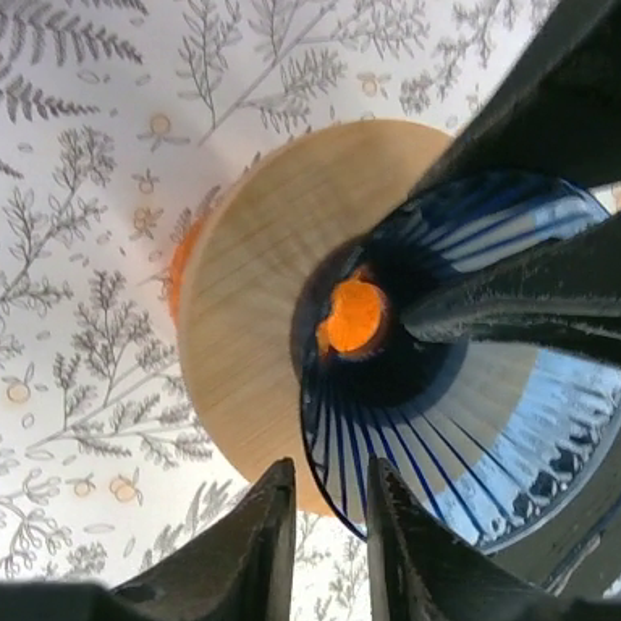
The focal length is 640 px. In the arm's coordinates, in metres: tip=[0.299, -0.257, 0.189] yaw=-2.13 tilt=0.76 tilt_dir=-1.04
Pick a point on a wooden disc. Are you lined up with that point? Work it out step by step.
Wooden disc: at (325, 186)
Spot straight below the gripper: (278, 433)
Gap right in the image ≈ 0.014 m
Gap up in the image ≈ 0.069 m
Image right, in the arm's axes = (cos(yaw), sin(yaw)) = (cos(-2.13), sin(-2.13)) = (-0.531, -0.848)
Image up, in the arm's axes = (-sin(yaw), cos(yaw)) = (0.848, -0.531)
Move = gap right × image right + gap up × image up = 0.014 × (-0.531, -0.848) + 0.069 × (0.848, -0.531) = (0.051, -0.049) m
Goal = tip + move = (0.299, -0.257) + (0.051, -0.049) = (0.350, -0.306) m
Distance to move = √(0.051² + (-0.049)²) = 0.071 m
Lined up (within 0.02 m)? 0.071 ≥ 0.02, so no
